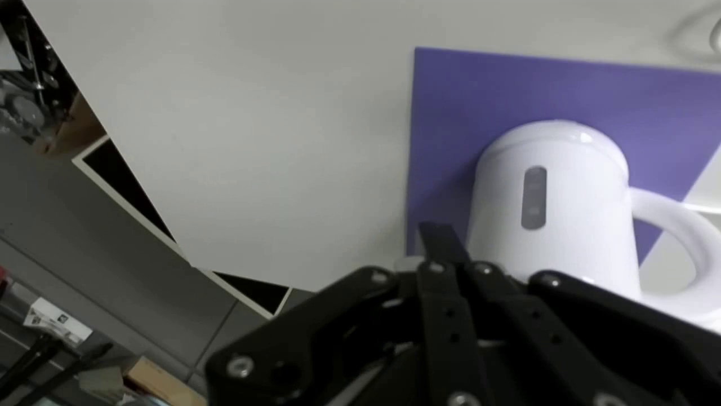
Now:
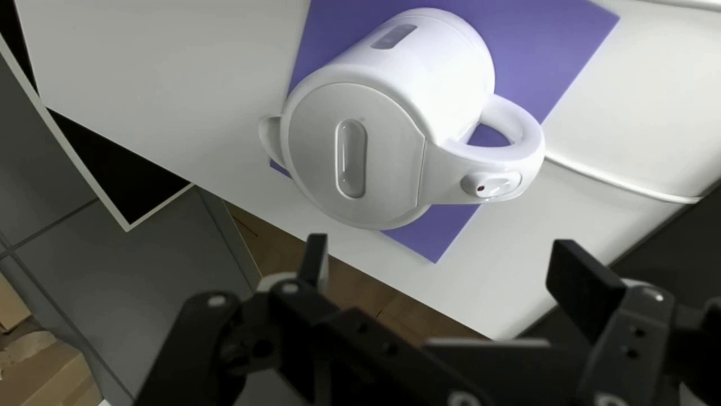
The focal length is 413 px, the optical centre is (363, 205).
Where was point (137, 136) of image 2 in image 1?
[277, 274]
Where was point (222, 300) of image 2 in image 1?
on the gripper
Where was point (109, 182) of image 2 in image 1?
[245, 287]
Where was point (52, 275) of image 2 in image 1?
hidden
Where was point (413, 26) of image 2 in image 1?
[541, 168]
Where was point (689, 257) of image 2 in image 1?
out of view
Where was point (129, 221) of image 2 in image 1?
[272, 312]
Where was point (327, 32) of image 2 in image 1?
[434, 163]
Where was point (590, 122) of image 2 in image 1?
out of view
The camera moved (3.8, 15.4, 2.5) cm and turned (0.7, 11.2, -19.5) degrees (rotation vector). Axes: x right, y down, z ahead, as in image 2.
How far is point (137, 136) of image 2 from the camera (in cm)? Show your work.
Match in image 1: (277, 274)
Lens distortion: small
With the camera's turn undone = (277, 274) rotated by (-0.7, -11.2, 19.5) degrees = (168, 235)
Shift in y = 235 - 136 = 99 px
Pixels from centre = 235 - 205 = 30 px
Depth = (focal length · move down - pixels from centre · move ahead) / shift = (413 · 15.4 - 30 · 2.5) / 99 = (6360.2 - 75) / 99 = 6285.2 / 99 = 63.5 cm
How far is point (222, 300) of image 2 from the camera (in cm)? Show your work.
Match in image 1: it moves with the camera, so can't triangulate
Depth by eye ≈ 10.7 cm
